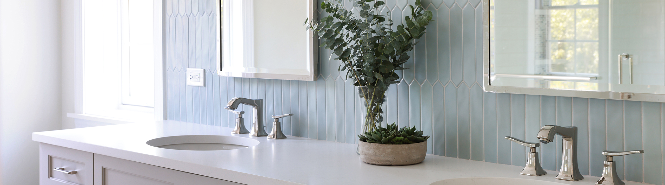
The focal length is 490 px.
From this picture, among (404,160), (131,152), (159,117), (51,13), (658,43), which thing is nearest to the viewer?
(658,43)

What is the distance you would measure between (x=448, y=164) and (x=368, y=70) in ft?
1.03

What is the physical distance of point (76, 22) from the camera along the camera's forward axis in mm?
2742

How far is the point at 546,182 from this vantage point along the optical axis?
105 centimetres

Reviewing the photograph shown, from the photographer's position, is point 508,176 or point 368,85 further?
point 368,85

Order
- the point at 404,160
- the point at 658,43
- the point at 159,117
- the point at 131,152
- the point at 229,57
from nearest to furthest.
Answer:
the point at 658,43 < the point at 404,160 < the point at 131,152 < the point at 229,57 < the point at 159,117

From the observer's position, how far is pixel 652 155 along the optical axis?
103 cm

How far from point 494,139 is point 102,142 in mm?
1194

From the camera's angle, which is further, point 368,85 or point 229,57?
point 229,57

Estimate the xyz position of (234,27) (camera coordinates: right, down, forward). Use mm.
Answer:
(-376, -250, 1879)

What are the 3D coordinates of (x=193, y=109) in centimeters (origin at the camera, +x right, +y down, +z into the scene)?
(-60, 7, 211)

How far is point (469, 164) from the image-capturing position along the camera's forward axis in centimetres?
124

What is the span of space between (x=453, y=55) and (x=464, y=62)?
34mm

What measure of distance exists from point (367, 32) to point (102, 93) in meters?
2.08

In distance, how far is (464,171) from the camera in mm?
1158

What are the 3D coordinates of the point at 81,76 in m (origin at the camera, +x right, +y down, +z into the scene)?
(-1.41, -0.09, 2.75)

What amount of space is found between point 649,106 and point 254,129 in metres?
1.19

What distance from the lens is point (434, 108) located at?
1.35m

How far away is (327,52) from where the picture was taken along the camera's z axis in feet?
5.27

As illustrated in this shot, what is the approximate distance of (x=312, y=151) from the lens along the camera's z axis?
1438 mm

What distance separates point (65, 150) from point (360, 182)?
1142 millimetres

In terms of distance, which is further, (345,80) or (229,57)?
(229,57)

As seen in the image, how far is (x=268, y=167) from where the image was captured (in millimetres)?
1212
